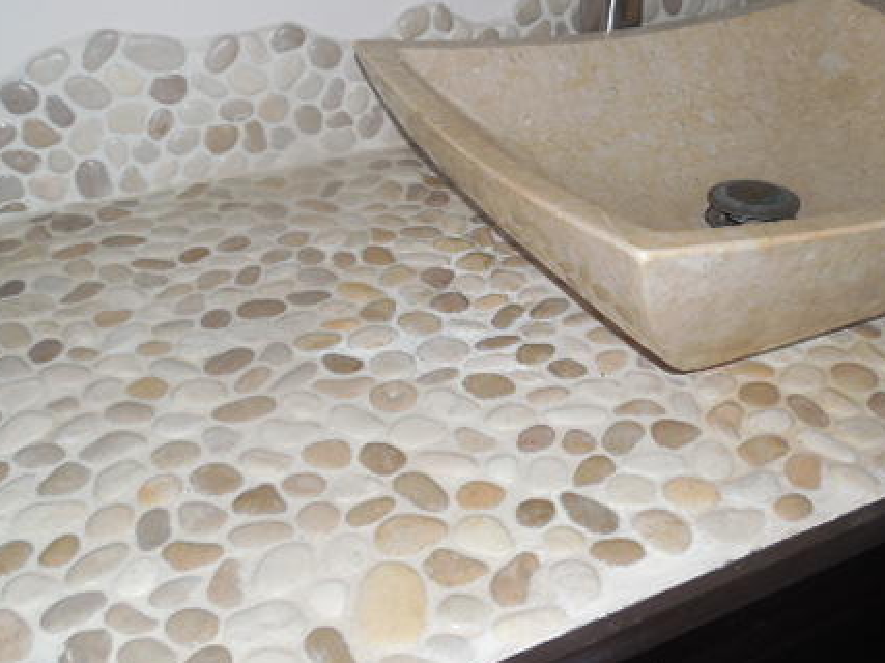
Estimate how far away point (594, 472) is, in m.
0.488
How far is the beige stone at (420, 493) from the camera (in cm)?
47.9
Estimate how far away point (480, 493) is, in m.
0.470
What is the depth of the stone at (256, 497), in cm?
47.0
